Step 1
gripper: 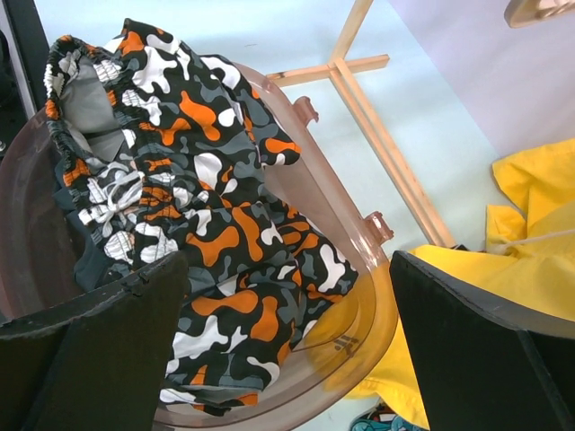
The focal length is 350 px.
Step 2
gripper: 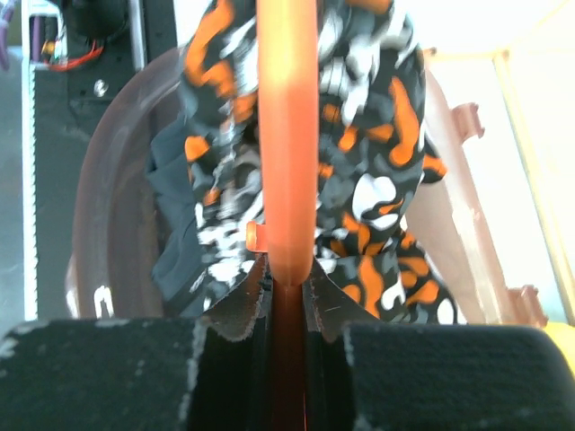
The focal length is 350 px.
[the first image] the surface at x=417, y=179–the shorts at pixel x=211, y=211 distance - 41.9 cm
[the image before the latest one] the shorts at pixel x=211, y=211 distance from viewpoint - 31.0 cm
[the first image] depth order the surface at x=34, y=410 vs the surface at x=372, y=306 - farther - The surface at x=372, y=306
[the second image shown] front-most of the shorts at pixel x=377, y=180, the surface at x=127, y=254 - The shorts at pixel x=377, y=180
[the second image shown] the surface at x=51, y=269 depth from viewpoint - 34.8 cm
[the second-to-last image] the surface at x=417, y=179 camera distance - 60.8 cm
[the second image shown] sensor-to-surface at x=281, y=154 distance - 8.6 cm
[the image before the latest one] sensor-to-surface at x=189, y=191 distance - 32.5 cm
